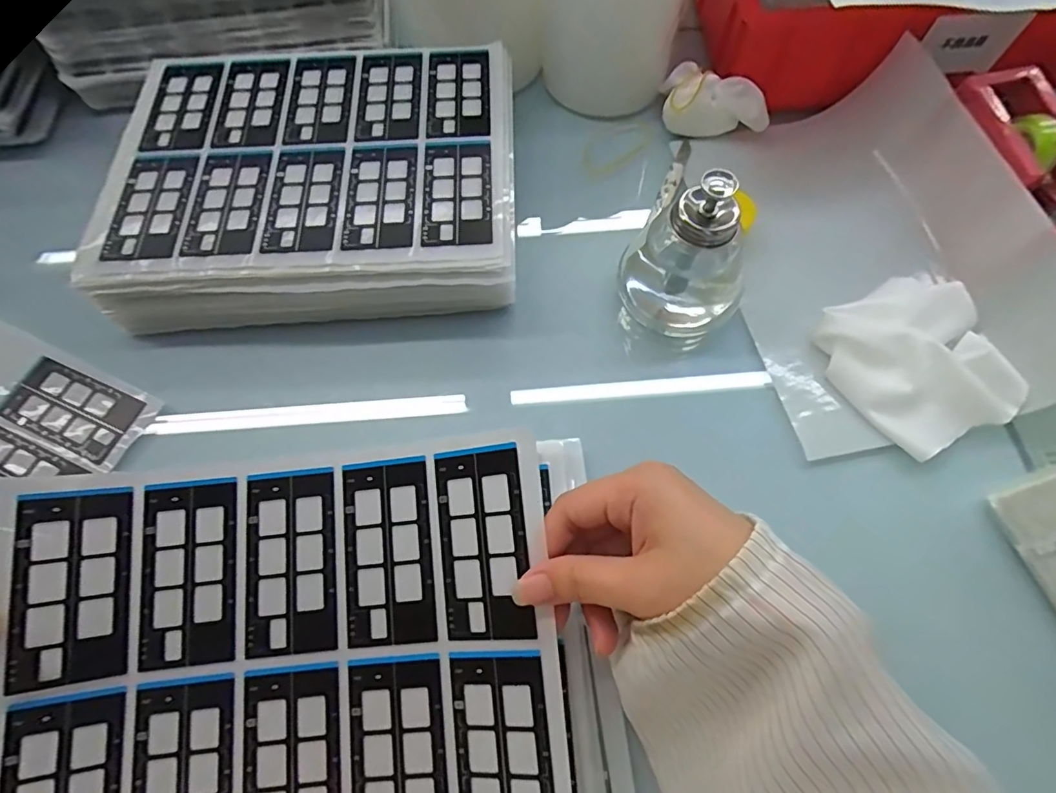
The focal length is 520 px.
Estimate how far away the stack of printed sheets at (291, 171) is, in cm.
38.5
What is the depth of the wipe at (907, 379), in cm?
32.7
